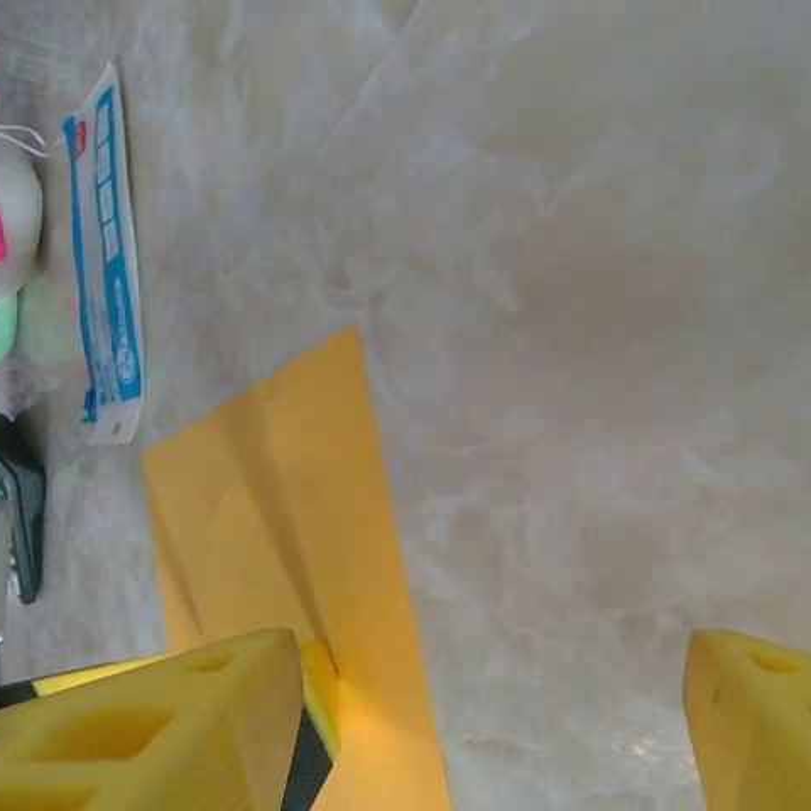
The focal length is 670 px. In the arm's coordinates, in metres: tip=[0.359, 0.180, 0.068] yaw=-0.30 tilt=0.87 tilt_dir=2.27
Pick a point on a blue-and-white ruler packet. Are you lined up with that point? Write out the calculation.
Blue-and-white ruler packet: pixel (105, 249)
Where the gripper would land if it went straight down: (689, 582)
Gap right in the image ≈ -0.318 m
Gap up in the image ≈ 0.113 m
Image right, in the arm's axes = (cos(yaw), sin(yaw)) = (cos(-0.30), sin(-0.30)) = (0.955, -0.296)
Image up, in the arm's axes = (-sin(yaw), cos(yaw)) = (0.296, 0.955)
Move = gap right · image right + gap up · image up = -0.318 · (0.955, -0.296) + 0.113 · (0.296, 0.955) = (-0.270, 0.202) m
Target = tip + move = (0.359, 0.180) + (-0.270, 0.202) = (0.089, 0.382) m
Length of the move = √((-0.270)² + 0.202²) = 0.337 m
Lined up (within 0.02 m)? 0.337 ≥ 0.02, so no
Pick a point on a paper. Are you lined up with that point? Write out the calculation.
Paper: pixel (274, 527)
Where the gripper would land if it went straight down: (689, 582)
Gap right in the image ≈ -0.164 m
Gap up in the image ≈ -0.012 m, ignoring height (the point only appears above the landing spot because of the viewpoint)
Image right, in the arm's axes = (cos(yaw), sin(yaw)) = (cos(-0.30), sin(-0.30)) = (0.955, -0.296)
Image up, in the arm's axes = (-sin(yaw), cos(yaw)) = (0.296, 0.955)
Move = gap right · image right + gap up · image up = -0.164 · (0.955, -0.296) + (-0.012) · (0.296, 0.955) = (-0.160, 0.037) m
Target = tip + move = (0.359, 0.180) + (-0.160, 0.037) = (0.199, 0.217) m
Length of the move = √((-0.160)² + 0.037²) = 0.164 m
Lined up (within 0.02 m)? 0.164 ≥ 0.02, so no
